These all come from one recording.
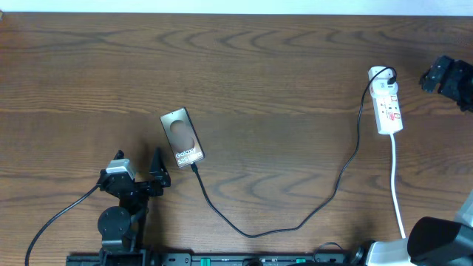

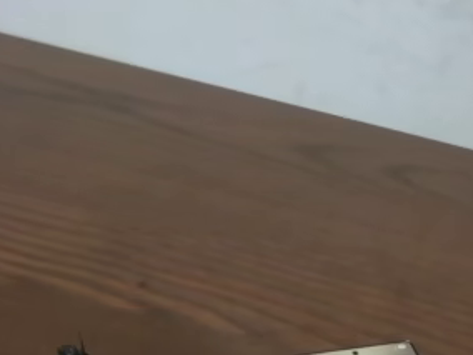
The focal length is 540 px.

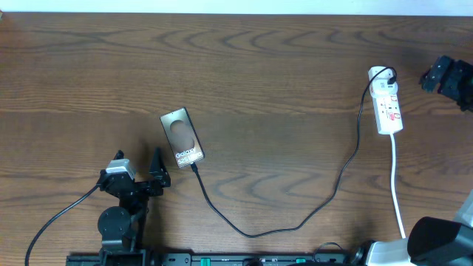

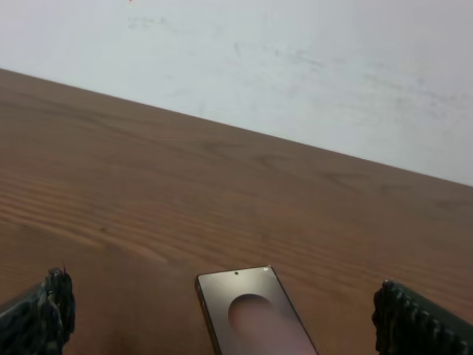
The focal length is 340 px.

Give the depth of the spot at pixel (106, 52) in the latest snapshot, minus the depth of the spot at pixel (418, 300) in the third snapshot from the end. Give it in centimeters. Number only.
20.2
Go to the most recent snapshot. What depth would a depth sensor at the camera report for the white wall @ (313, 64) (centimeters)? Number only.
55.8
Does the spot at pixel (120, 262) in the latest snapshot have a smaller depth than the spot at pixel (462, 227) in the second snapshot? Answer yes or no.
Yes
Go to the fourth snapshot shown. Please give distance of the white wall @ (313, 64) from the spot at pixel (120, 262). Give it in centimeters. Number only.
43.0
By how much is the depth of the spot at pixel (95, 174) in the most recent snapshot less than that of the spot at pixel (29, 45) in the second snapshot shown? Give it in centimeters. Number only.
24.4
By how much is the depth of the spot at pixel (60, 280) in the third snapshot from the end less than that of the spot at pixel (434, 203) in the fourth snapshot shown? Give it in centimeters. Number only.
21.5
